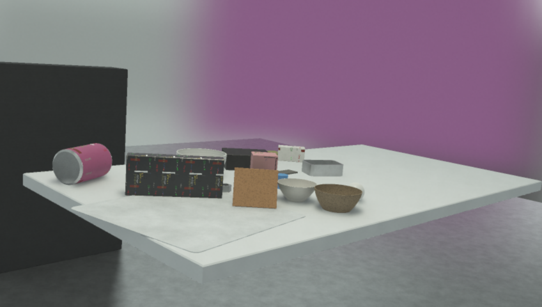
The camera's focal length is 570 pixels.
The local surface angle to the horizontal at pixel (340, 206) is 60 deg.
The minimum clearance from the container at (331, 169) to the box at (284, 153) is 11.0cm.
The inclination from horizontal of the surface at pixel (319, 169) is 90 deg.
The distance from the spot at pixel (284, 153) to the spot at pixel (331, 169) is 20.4cm.
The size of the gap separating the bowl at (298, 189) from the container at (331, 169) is 22.5cm.
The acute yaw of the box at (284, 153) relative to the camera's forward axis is 90 deg.
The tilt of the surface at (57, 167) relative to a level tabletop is 90 deg.
